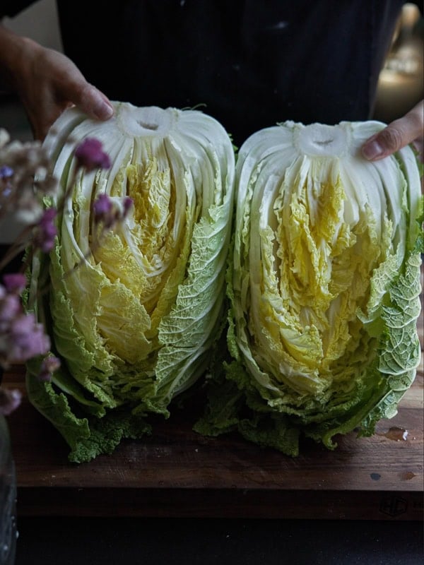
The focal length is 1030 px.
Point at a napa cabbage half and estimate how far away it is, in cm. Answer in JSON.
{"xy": [134, 272], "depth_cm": 83.0}
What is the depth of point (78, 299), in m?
0.823
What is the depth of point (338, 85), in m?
1.048
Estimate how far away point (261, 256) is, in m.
0.833
